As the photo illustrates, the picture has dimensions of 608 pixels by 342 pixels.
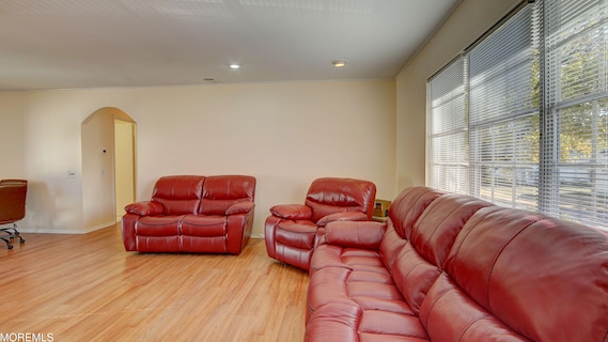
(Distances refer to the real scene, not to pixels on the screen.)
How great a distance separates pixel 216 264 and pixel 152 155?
246 cm

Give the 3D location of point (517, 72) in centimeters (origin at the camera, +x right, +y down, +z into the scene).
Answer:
(122, -57, 163)

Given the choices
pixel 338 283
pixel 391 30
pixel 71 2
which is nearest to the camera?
pixel 338 283

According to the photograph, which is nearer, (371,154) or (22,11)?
(22,11)

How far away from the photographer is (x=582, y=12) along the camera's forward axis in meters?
1.20

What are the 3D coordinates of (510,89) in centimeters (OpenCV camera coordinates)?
(123, -49, 171)

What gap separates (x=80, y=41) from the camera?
9.47ft

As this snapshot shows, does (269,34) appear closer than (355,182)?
Yes

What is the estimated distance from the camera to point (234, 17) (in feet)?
7.95

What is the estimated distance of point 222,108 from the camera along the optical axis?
15.5 ft

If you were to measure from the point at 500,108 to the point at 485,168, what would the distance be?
1.40 ft

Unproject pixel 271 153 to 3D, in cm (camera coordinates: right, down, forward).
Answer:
(-52, -29, 468)

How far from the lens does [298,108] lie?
460cm

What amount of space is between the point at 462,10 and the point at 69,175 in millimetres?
6103

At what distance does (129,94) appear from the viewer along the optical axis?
4.85 meters

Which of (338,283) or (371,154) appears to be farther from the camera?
(371,154)

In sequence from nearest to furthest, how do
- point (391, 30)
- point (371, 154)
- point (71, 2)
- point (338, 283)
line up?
point (338, 283) → point (71, 2) → point (391, 30) → point (371, 154)

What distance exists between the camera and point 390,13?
236cm

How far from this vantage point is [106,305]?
8.36 ft

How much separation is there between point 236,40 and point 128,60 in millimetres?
1555

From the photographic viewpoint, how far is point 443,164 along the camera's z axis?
2.77 meters

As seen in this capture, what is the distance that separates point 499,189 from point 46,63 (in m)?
4.97

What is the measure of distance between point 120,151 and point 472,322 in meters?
7.09
